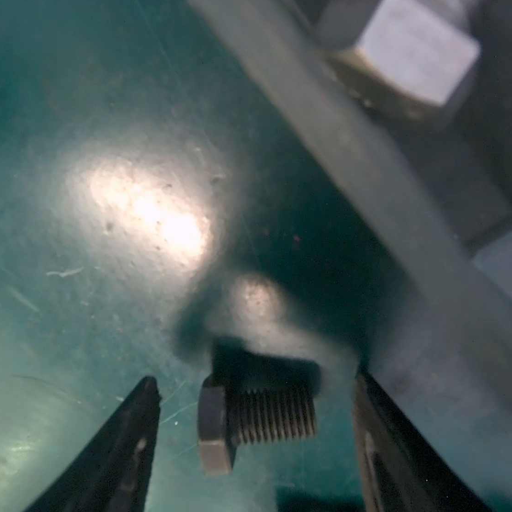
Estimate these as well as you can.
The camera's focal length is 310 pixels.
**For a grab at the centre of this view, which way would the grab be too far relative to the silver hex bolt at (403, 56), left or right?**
left

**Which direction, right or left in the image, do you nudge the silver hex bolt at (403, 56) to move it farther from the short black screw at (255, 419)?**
right

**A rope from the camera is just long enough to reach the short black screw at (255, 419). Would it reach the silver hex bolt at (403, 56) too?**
yes

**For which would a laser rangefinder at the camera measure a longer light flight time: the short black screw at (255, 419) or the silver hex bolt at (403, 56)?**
the short black screw

